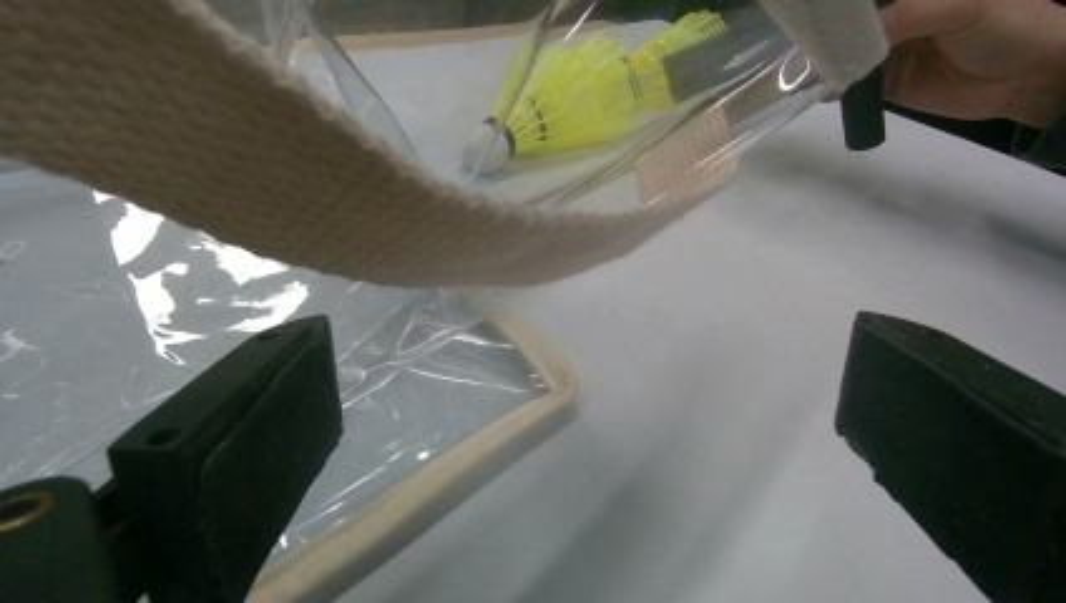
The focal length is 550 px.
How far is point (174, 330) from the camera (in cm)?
18.2
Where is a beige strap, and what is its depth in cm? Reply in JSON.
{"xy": [154, 109], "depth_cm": 4.5}
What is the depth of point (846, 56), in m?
0.094
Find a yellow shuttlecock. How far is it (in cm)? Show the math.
Position in the image: (561, 119)
Edges: (534, 68), (555, 148)
Size in the image = √((555 - 534)² + (148 - 68)²) = 83 px
True size ≈ 4.6 cm
Distance = focal length × true size / size in the image = 550 × 4.6 / 83 = 30.5 cm
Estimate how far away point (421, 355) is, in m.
0.187
